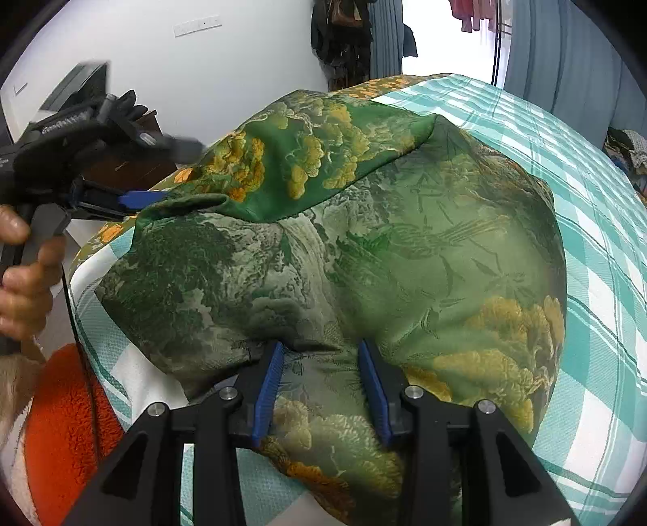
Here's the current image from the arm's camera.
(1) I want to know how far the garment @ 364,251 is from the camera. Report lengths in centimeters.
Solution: 13.0cm
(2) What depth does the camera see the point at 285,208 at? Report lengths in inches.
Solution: 5.7in
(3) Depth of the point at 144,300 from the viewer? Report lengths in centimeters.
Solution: 9.6cm
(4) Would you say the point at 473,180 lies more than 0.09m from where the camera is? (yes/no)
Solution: yes
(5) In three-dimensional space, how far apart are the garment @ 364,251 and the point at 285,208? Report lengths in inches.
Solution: 2.2in
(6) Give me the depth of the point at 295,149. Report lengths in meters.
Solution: 0.144m
